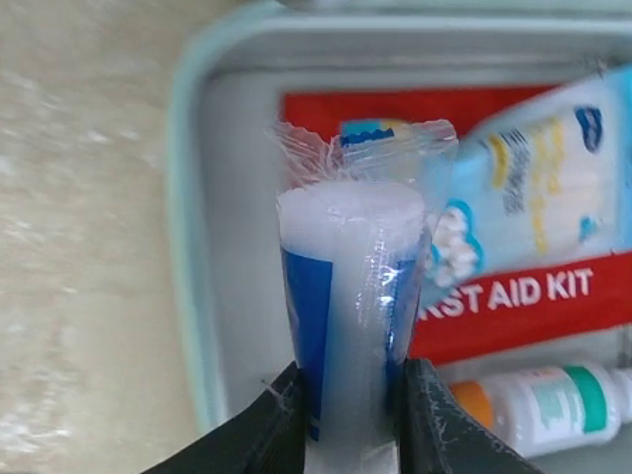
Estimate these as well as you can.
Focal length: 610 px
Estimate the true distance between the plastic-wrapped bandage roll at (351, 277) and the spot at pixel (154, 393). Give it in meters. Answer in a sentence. The Euclidean distance from the plastic-wrapped bandage roll at (351, 277) to the spot at pixel (154, 393) measures 0.193 meters.
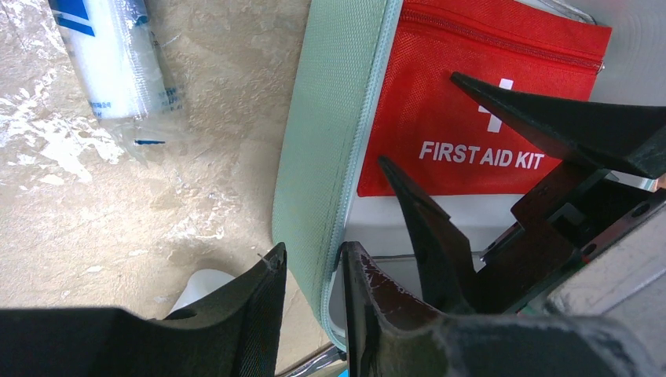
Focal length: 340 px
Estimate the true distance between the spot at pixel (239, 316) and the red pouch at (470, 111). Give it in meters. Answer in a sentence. The Euclidean distance from the spot at pixel (239, 316) to the red pouch at (470, 111) measures 0.204 meters.
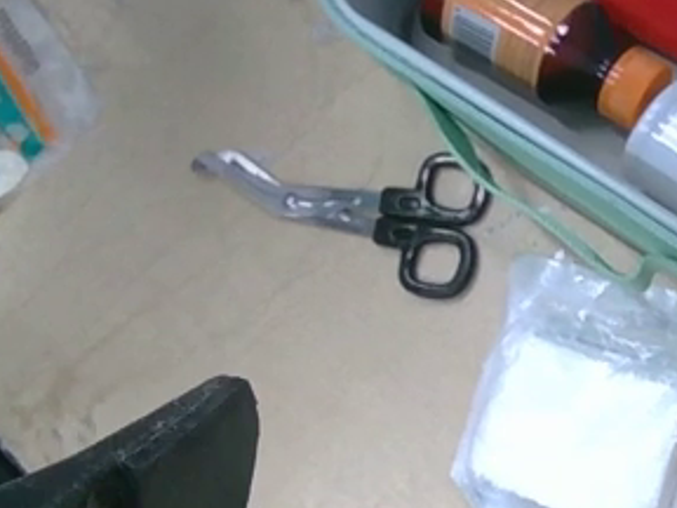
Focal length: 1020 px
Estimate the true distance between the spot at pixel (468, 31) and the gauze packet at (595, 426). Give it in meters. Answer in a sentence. The Euclidean distance from the spot at pixel (468, 31) to the gauze packet at (595, 426) measures 0.161 meters.
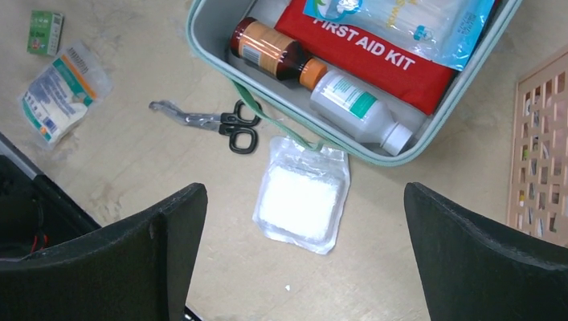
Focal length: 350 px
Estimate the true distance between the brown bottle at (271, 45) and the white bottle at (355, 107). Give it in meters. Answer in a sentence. The Euclidean distance from the brown bottle at (271, 45) to the white bottle at (355, 107) measures 0.106 meters.
